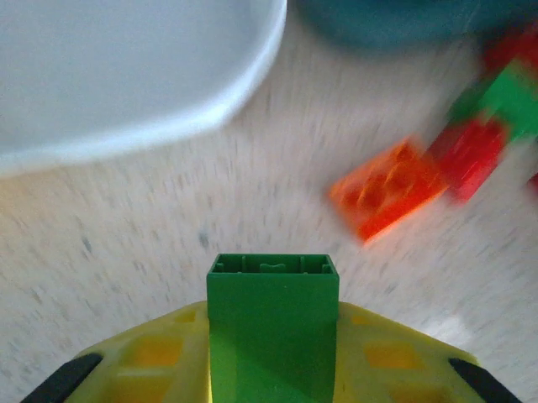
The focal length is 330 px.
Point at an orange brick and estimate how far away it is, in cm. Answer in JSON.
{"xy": [387, 188], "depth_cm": 15.6}
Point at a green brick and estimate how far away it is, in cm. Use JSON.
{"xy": [273, 302], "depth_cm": 8.0}
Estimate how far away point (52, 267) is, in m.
0.177
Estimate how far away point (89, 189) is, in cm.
17.7
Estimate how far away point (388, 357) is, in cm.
6.6
